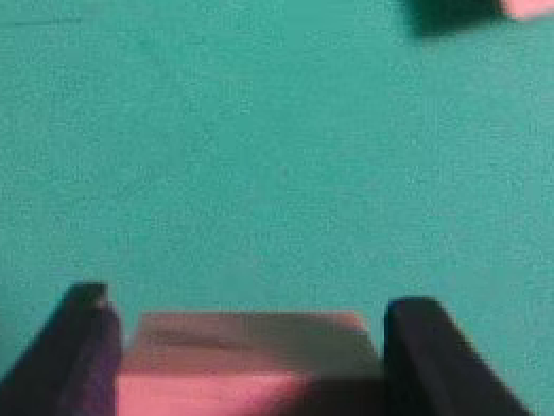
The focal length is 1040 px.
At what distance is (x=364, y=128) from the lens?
25.3cm

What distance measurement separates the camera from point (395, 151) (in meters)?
0.253

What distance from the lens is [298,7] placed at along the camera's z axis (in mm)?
248

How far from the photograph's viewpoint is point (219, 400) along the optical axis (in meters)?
0.108

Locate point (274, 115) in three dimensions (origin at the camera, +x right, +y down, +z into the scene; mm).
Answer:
(0, -22, 255)

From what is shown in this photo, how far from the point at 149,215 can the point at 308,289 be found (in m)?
0.044

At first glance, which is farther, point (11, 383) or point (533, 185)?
point (533, 185)

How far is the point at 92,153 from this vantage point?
26.2cm

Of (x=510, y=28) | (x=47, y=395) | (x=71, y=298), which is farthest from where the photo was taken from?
(x=510, y=28)

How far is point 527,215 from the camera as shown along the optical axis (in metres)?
0.254

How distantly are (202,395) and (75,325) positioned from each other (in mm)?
15

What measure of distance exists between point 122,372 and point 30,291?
0.178 meters

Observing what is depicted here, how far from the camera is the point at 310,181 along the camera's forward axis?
0.845ft

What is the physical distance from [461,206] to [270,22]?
0.064 metres

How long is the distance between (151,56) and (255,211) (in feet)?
0.152

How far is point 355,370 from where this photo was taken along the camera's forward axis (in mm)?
111

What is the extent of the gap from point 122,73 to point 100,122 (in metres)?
0.014

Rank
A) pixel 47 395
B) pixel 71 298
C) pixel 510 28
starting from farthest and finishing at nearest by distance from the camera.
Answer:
1. pixel 510 28
2. pixel 71 298
3. pixel 47 395

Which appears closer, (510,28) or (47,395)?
(47,395)

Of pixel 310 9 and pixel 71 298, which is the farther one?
pixel 310 9

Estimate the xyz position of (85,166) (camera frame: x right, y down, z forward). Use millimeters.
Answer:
(-48, -10, 263)

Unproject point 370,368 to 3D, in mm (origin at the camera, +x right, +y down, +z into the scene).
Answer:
(10, 17, 114)

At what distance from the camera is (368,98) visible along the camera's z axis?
0.824 feet
